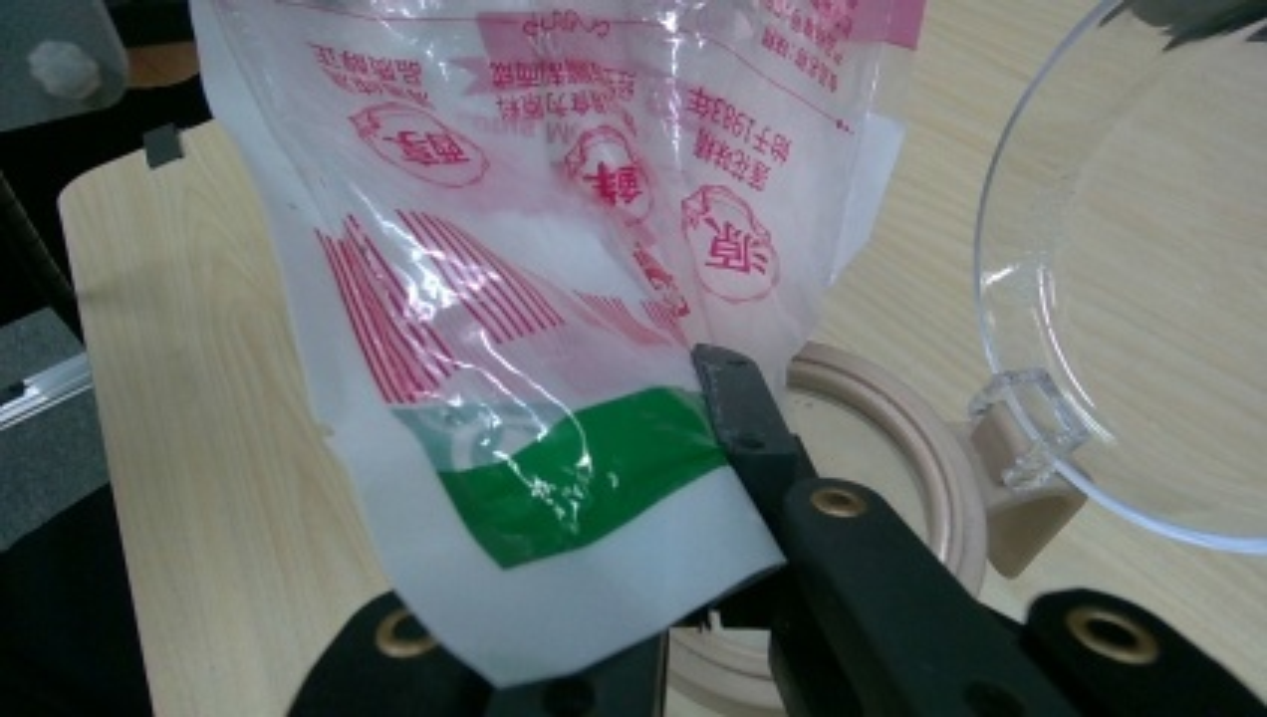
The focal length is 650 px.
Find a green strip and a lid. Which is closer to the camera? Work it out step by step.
Green strip: pixel (542, 500), depth ≈ 6.8 cm
Lid: pixel (1125, 201), depth ≈ 29.5 cm
Depths: 6.8 < 29.5
Closer: green strip
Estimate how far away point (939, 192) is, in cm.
31.2
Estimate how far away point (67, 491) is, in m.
1.04
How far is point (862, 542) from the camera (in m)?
0.07
